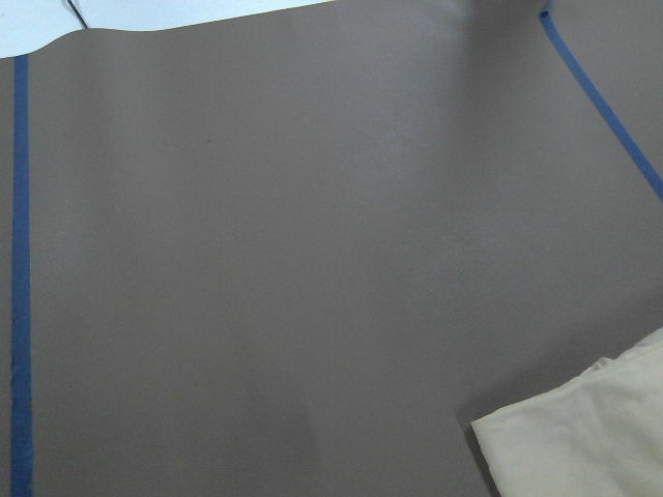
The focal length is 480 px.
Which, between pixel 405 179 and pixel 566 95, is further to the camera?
pixel 566 95

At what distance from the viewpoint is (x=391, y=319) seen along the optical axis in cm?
26.9

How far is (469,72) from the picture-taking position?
14.12 inches

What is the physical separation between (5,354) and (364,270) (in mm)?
199

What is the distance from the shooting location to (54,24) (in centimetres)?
52.3

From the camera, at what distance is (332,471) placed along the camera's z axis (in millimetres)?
233

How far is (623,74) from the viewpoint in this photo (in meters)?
0.363

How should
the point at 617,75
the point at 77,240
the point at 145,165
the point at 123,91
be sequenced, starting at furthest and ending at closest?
1. the point at 617,75
2. the point at 123,91
3. the point at 145,165
4. the point at 77,240

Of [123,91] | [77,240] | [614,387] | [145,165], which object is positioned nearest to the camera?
[614,387]

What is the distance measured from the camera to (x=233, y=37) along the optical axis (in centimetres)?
36.8

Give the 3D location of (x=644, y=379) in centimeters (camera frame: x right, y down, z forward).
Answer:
(16.5, 6.8, 25.3)

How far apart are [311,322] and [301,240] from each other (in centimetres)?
5.2

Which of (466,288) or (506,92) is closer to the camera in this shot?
(466,288)

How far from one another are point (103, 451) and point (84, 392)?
32 mm

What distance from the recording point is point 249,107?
337 millimetres

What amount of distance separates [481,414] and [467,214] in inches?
4.73

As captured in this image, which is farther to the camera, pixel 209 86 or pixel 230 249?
pixel 209 86

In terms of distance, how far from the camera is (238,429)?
0.241m

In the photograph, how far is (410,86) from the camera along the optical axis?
350 mm

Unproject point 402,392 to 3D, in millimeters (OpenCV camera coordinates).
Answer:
(37, 74, 251)

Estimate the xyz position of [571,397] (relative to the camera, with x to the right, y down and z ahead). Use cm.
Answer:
(12.4, 7.6, 25.0)

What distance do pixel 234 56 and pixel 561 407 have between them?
0.316 meters

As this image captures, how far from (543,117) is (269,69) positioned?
0.199 meters
